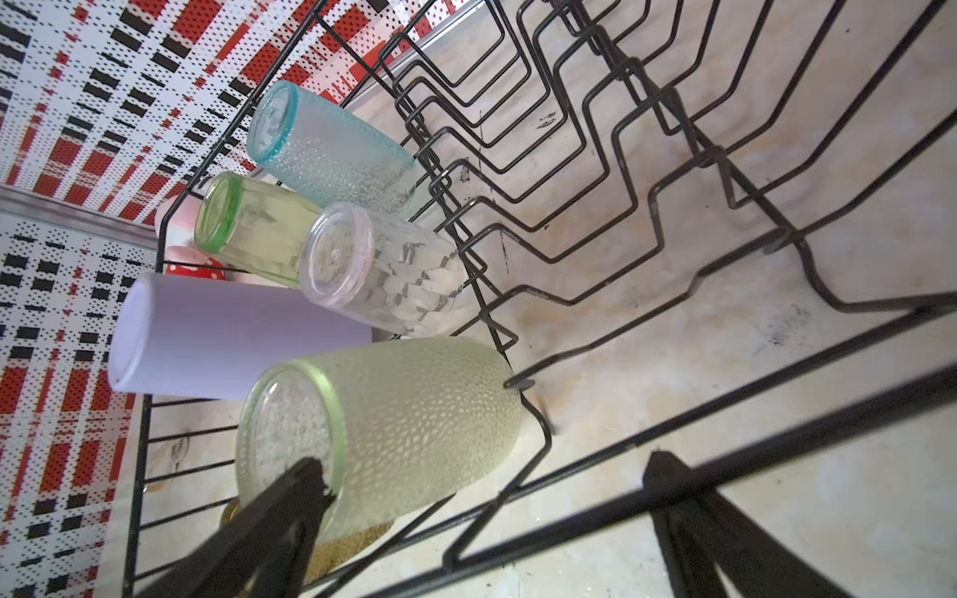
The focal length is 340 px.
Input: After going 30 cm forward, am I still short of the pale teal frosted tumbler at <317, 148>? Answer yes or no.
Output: no
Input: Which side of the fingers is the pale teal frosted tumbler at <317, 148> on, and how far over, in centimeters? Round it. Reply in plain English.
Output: For the fingers to line up with the pale teal frosted tumbler at <317, 148>, the hand should shift 9 cm left.
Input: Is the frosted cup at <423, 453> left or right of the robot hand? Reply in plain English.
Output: In this image, the frosted cup at <423, 453> sits on the gripper's left.
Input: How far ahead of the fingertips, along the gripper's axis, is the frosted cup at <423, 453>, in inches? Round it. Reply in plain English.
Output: The remaining forward travel before the fingers are even with the frosted cup at <423, 453> is 1 in.
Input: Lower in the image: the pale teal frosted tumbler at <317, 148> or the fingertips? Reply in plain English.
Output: In the image, the fingertips appear lower than the pale teal frosted tumbler at <317, 148>.
